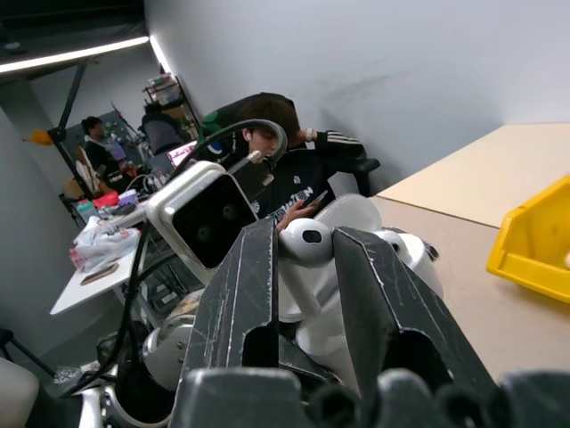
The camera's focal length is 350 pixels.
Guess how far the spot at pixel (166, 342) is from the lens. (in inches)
around 10.0 in
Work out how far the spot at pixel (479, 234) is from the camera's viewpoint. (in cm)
around 47.5 cm
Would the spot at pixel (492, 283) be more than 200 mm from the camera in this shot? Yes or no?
yes
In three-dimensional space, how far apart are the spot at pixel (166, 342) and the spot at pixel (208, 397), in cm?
around 23.5 cm
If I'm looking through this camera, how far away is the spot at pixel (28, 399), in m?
around 0.261 m
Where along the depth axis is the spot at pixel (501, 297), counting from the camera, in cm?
around 35.6 cm
